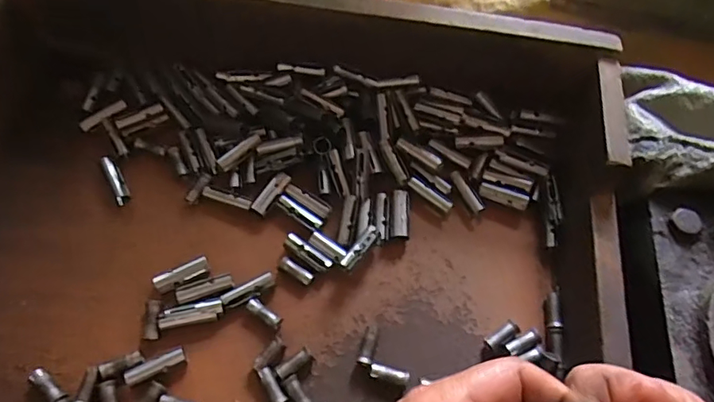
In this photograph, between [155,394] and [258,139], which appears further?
[258,139]

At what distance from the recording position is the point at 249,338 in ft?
1.118

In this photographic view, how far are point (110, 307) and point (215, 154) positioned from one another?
12.9 cm

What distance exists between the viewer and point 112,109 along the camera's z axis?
1.315 ft

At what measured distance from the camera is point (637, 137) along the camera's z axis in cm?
38.3

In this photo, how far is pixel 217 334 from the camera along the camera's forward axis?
338mm

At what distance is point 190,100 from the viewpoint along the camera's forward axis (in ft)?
1.334

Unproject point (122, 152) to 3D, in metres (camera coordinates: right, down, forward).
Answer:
(-0.175, -0.037, 0.387)

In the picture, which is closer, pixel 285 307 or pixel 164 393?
pixel 164 393

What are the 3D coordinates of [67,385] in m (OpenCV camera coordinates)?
(-0.181, 0.116, 0.323)

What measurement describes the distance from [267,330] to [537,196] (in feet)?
0.728

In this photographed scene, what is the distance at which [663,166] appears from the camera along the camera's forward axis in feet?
1.204

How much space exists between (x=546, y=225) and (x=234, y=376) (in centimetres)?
24.4

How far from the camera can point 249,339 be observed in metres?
0.340

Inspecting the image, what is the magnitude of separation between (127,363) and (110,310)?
4.2 centimetres

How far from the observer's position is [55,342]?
336 millimetres

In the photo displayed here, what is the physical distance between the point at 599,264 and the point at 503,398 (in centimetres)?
15.3

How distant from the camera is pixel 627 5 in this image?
1.638 feet

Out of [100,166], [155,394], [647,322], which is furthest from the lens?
[100,166]

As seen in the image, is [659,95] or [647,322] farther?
[659,95]

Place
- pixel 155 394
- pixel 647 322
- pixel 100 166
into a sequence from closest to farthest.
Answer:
pixel 155 394 → pixel 647 322 → pixel 100 166

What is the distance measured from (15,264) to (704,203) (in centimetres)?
47.5

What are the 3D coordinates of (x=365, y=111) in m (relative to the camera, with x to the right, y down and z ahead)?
(0.006, -0.069, 0.397)
